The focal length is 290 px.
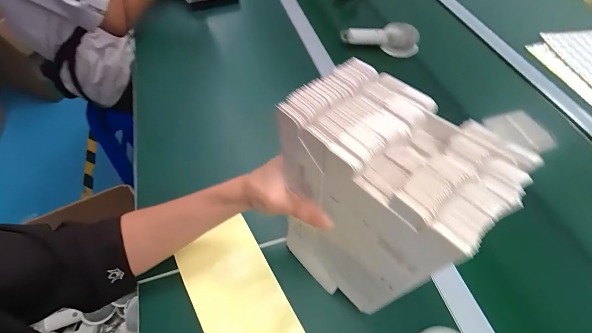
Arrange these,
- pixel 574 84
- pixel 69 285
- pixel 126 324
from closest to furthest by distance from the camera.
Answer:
pixel 69 285 → pixel 574 84 → pixel 126 324

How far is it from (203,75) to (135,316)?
2.510ft

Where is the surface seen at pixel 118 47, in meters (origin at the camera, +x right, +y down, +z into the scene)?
(-0.496, -0.333, 0.813)

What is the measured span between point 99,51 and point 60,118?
99.6 centimetres

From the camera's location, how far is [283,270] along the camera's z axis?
42.4 cm

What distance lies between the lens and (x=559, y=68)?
660 mm

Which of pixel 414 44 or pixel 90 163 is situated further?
pixel 90 163

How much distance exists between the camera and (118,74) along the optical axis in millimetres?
841

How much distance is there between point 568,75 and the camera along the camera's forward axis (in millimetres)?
647

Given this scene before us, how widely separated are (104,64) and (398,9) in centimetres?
91.9

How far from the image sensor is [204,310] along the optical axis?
0.388m

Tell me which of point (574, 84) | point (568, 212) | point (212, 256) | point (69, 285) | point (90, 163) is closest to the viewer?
point (69, 285)

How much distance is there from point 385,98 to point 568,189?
3.344ft

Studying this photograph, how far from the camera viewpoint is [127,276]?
14.79 inches

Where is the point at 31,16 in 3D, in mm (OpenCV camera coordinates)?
(-648, -368, 714)

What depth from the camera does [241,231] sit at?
0.436m

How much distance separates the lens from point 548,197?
0.929 meters

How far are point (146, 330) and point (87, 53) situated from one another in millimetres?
804

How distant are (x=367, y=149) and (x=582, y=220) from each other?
1.015 meters

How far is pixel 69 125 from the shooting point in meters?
1.544

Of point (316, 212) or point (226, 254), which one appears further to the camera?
point (226, 254)

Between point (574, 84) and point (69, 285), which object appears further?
point (574, 84)

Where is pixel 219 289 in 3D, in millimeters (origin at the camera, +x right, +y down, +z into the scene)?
(-105, 170, 402)
